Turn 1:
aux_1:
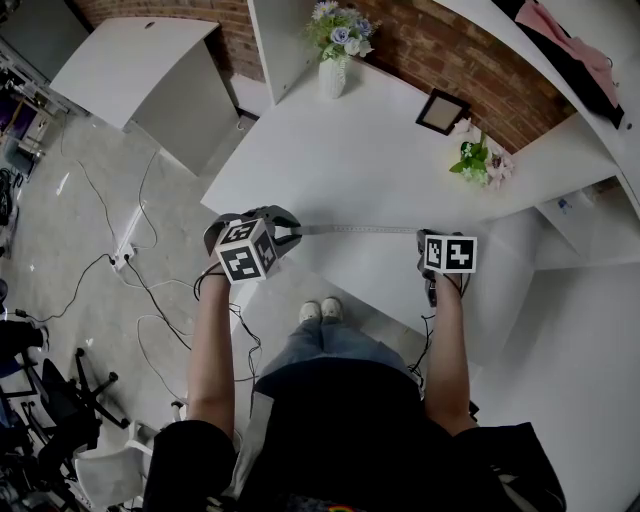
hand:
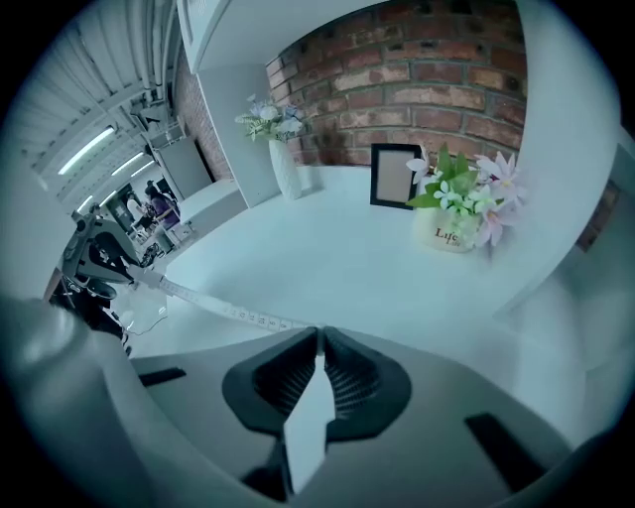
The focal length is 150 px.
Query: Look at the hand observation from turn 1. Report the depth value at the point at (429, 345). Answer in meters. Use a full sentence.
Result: The distance between the lens and the point at (429, 345) is 0.136m.
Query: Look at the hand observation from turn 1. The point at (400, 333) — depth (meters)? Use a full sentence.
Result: The camera is separated from the point at (400, 333) by 0.155m.
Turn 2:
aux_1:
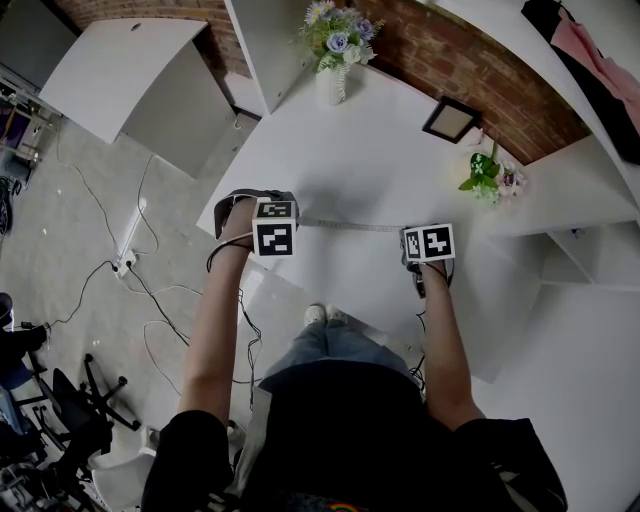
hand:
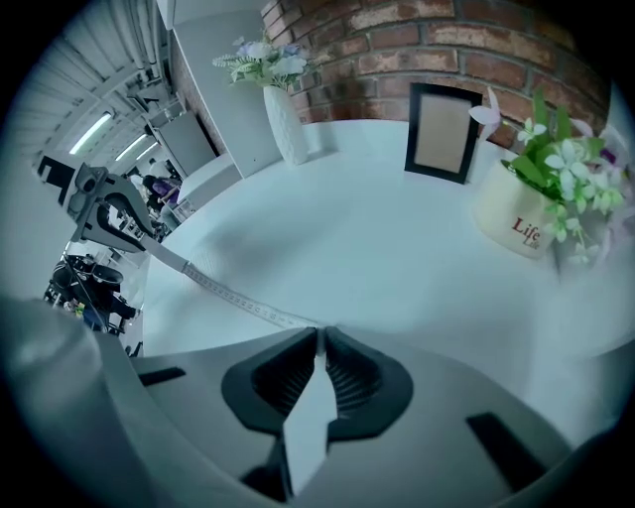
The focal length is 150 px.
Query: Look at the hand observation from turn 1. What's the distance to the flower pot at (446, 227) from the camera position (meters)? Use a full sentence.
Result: The z-distance from the camera to the flower pot at (446, 227) is 0.196m.
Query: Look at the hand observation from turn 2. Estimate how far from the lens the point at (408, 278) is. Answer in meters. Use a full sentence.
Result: The photo places the point at (408, 278) at a depth of 0.124m.
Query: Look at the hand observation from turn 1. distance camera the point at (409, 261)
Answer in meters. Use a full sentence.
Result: Seen from the camera, the point at (409, 261) lies at a depth of 0.228m.
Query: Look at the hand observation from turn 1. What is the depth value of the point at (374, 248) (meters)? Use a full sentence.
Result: The estimated depth of the point at (374, 248) from the camera is 0.263m.
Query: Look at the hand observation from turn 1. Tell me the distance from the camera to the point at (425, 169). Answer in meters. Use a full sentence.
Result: The depth of the point at (425, 169) is 0.218m.
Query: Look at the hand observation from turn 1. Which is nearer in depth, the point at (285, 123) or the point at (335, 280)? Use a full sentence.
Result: Weighing the point at (285, 123) against the point at (335, 280) for camera distance, the nearer is the point at (335, 280).
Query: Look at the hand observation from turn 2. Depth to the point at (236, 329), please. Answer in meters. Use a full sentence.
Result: The point at (236, 329) lies at roughly 0.126m from the camera.
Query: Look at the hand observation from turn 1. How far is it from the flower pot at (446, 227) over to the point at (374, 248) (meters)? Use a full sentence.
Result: The distance separating the flower pot at (446, 227) and the point at (374, 248) is roughly 0.128m.
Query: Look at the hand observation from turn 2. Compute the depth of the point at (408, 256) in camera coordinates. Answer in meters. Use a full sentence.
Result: The camera sees the point at (408, 256) at a depth of 0.137m.
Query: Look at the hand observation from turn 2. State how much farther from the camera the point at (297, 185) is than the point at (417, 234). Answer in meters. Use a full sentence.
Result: Along the optical axis, the point at (297, 185) is offset behind the point at (417, 234) by 0.128m.
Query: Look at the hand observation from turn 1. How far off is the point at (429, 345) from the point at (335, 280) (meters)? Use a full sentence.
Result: The segment joining the point at (335, 280) and the point at (429, 345) has a length of 0.154m.
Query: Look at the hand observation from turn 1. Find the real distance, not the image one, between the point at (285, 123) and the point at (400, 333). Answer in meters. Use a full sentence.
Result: In the real scene, the point at (285, 123) and the point at (400, 333) are separated by 0.491m, point to point.
